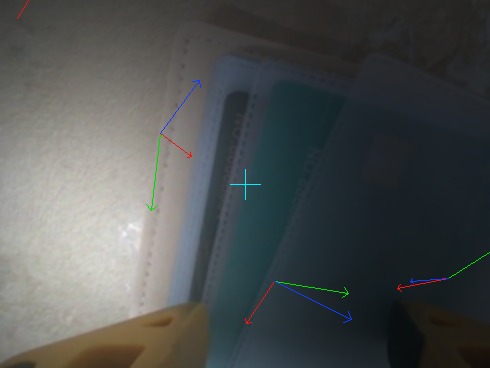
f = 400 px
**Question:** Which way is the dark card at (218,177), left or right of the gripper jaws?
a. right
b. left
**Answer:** b.

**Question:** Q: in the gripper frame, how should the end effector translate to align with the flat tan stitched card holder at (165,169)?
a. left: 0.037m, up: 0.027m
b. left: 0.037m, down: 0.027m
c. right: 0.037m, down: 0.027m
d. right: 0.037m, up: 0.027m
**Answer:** a.

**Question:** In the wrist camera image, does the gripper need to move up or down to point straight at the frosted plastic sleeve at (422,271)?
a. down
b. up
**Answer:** b.

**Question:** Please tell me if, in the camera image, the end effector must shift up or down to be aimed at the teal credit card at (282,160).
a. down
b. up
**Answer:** b.

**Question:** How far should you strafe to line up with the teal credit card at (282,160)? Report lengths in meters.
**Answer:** Left: 0.004m

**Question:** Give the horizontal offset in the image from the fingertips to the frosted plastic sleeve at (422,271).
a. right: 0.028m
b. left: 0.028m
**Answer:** a.

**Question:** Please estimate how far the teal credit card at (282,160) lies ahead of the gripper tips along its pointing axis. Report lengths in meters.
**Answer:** 0.011m

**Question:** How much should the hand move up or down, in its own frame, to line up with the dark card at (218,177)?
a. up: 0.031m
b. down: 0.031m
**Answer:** a.

